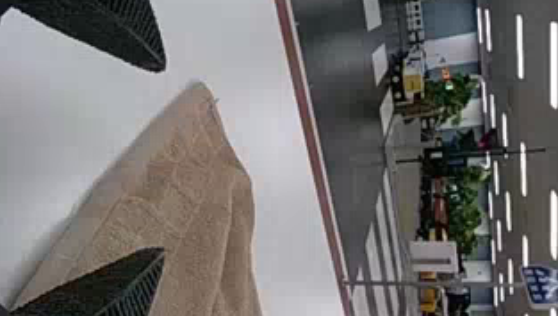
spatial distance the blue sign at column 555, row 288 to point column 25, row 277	3.5 m
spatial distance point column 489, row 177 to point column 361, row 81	6.8 m
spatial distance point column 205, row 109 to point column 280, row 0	2.7 m
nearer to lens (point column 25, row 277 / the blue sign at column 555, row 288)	Point column 25, row 277
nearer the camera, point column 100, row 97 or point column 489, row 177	Point column 100, row 97
